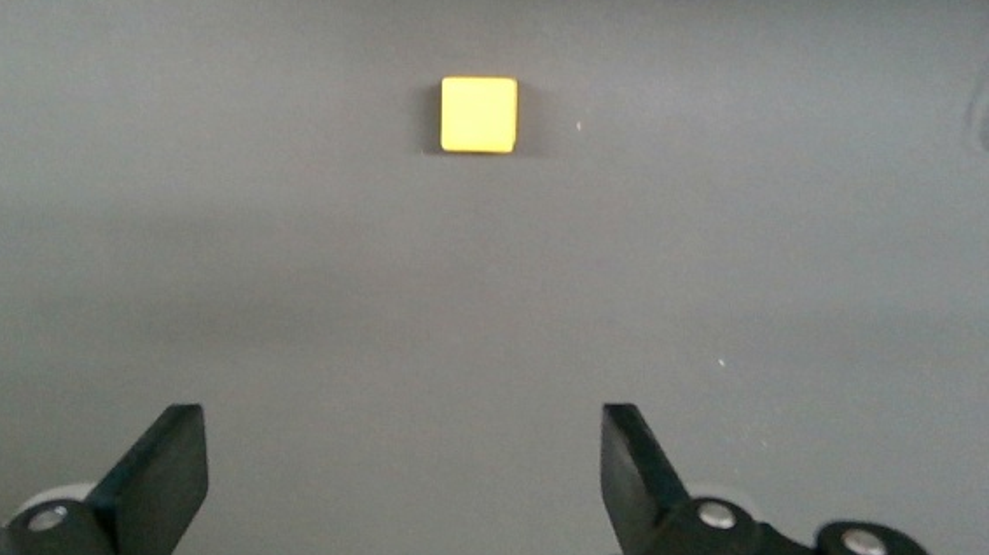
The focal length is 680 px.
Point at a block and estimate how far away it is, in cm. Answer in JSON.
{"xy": [477, 103], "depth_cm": 47.2}
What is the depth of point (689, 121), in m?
0.523
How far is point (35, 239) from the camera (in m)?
0.545
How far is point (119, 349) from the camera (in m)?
0.562
